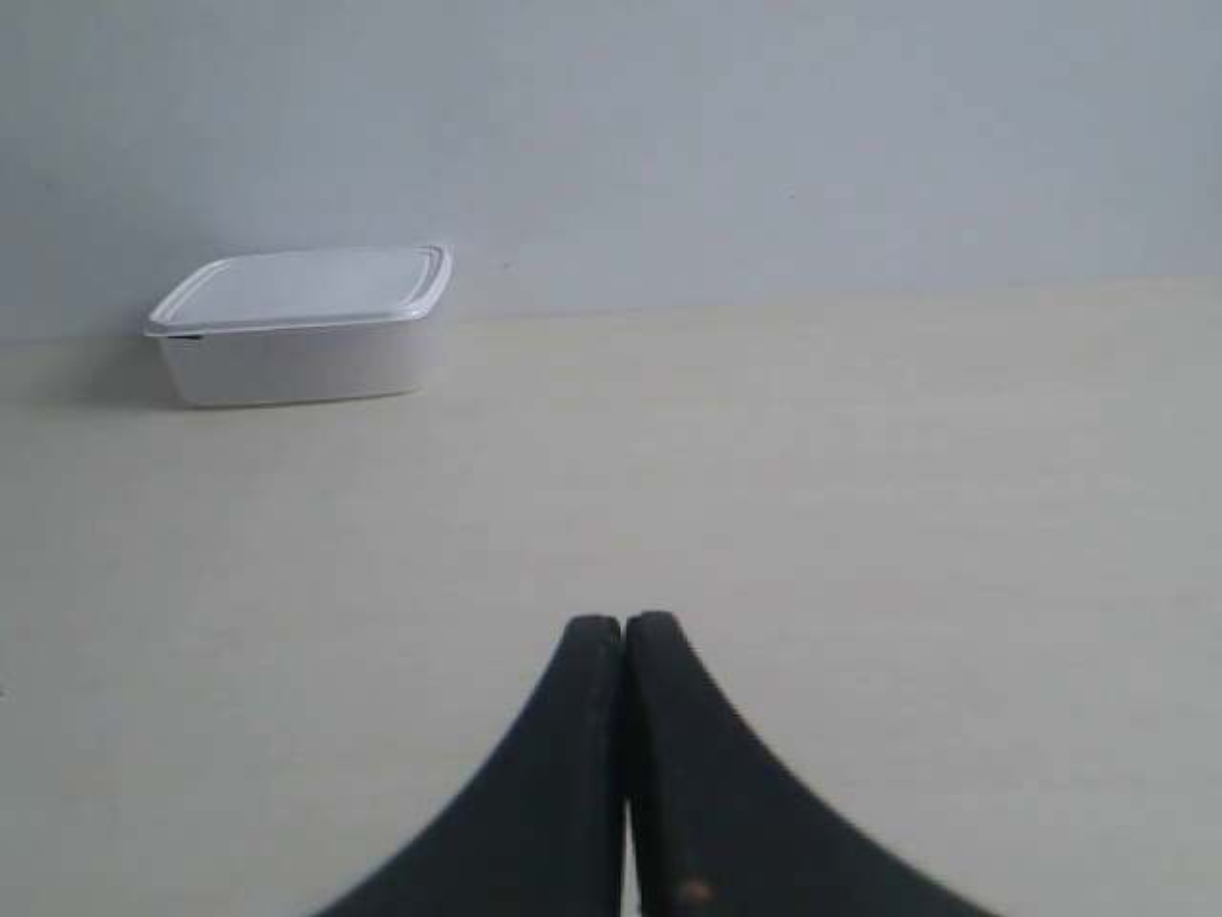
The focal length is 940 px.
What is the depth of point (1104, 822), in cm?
31.4
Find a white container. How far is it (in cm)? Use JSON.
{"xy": [306, 325], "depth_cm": 59.4}
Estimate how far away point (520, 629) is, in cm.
41.7
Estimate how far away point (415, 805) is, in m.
0.341
